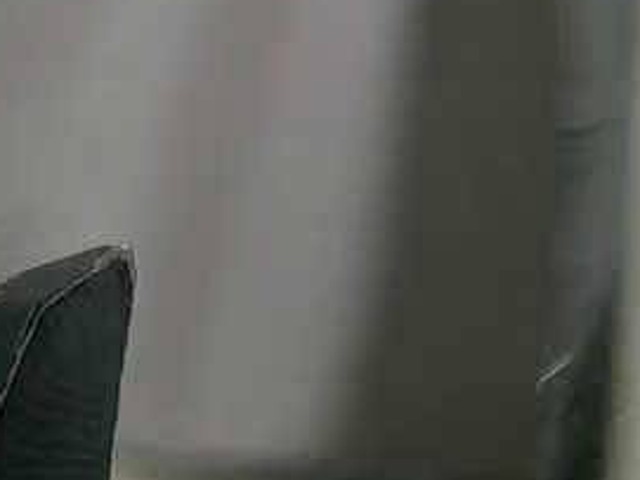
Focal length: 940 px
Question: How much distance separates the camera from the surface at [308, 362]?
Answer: The depth at the surface at [308, 362] is 5.3 in.

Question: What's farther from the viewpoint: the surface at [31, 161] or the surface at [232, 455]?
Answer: Of the surface at [31, 161] and the surface at [232, 455], the more distant from the viewpoint is the surface at [31, 161].

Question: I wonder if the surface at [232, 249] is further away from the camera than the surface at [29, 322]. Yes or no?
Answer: Yes

